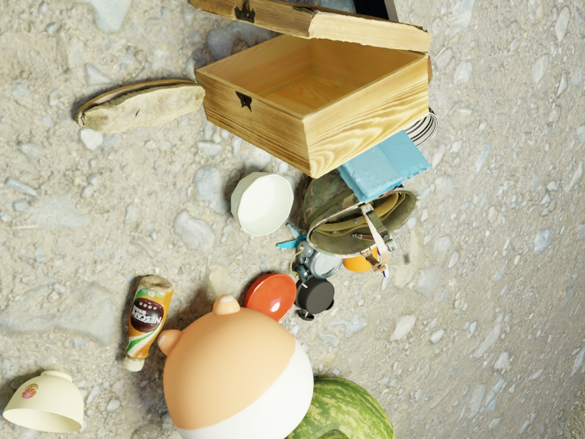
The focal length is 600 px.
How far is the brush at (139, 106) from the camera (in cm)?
86.8
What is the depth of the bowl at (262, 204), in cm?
106.4
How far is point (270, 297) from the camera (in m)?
1.184
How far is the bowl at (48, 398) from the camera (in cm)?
94.8
